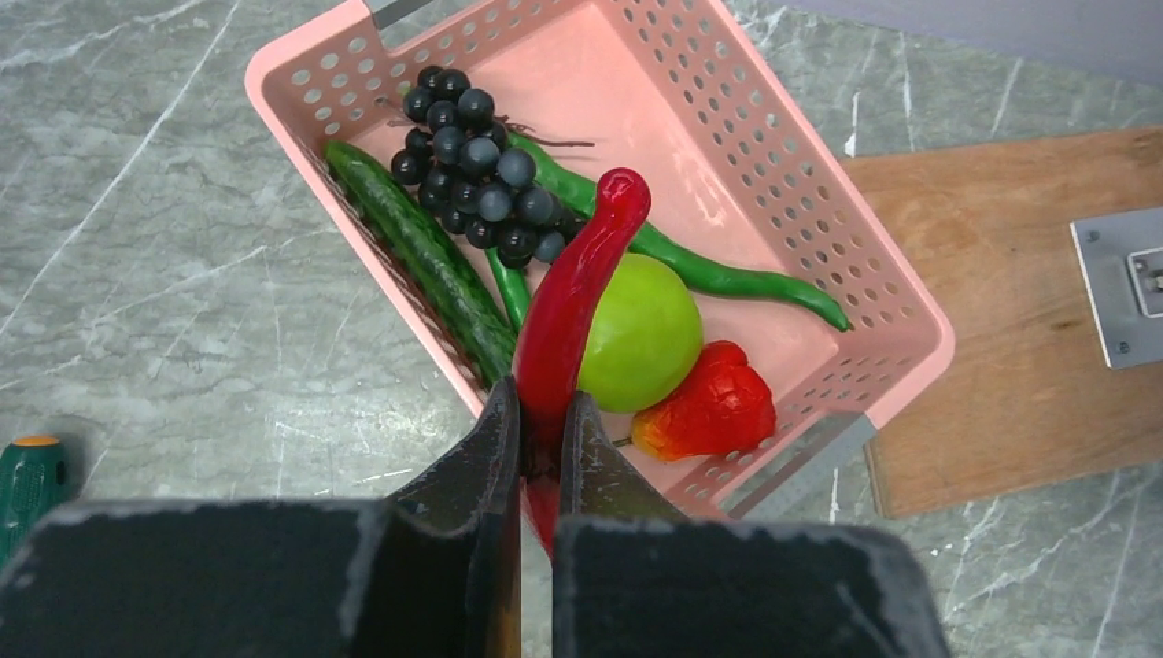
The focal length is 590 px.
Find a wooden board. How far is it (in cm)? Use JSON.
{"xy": [1016, 315], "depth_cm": 37.4}
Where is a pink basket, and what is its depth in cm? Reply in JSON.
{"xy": [645, 96], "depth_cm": 36.0}
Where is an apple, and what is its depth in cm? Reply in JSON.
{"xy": [638, 331], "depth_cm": 26.9}
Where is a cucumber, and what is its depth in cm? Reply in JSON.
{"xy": [417, 252], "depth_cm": 30.3}
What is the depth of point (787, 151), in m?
0.301
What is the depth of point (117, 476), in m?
0.299
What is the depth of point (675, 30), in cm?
31.7
